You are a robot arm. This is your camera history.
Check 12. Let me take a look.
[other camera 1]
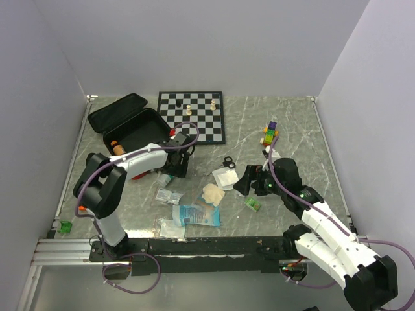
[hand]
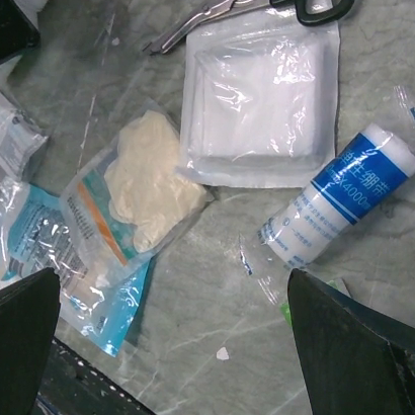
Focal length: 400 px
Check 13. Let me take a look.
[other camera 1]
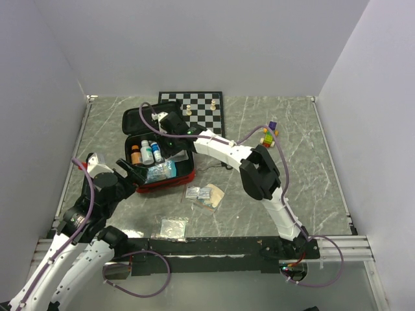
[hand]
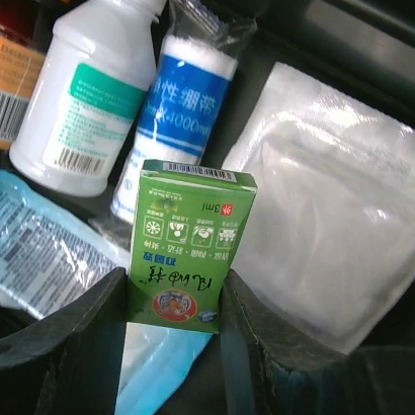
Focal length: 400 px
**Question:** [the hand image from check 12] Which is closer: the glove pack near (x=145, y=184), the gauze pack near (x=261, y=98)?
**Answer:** The gauze pack

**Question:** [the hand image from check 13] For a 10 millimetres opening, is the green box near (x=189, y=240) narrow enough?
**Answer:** No

